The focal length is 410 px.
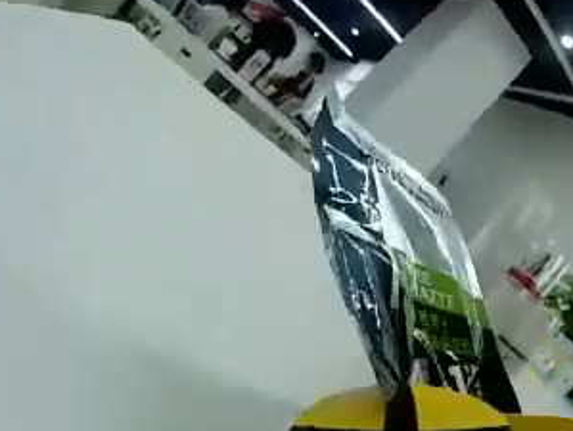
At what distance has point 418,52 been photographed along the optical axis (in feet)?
9.038

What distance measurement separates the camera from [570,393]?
800 mm

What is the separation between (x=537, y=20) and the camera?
90.36 inches

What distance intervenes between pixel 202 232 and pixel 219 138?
1.091 ft

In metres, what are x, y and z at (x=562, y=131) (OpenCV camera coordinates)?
(2.345, -0.734, 2.854)

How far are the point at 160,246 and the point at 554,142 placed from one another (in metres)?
3.564

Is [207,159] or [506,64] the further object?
[506,64]

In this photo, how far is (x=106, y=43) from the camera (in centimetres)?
52.1

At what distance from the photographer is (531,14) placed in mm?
2484

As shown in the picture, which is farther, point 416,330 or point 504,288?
point 504,288

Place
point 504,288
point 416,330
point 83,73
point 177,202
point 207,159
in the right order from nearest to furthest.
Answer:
1. point 416,330
2. point 504,288
3. point 177,202
4. point 83,73
5. point 207,159

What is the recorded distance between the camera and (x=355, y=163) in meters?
0.118

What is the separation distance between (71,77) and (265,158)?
457 millimetres

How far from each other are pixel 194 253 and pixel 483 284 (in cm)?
19.5

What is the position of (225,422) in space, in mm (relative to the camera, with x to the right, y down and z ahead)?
(-29, 81, 146)

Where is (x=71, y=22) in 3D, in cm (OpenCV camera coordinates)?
(-31.2, -24.8, 45.4)

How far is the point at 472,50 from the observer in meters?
2.622

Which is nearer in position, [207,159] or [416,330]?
[416,330]

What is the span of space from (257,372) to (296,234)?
0.903 ft

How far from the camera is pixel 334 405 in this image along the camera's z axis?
9.6cm

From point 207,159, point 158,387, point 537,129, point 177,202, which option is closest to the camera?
point 158,387

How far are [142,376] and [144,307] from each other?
0.042 metres

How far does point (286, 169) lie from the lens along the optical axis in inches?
31.91
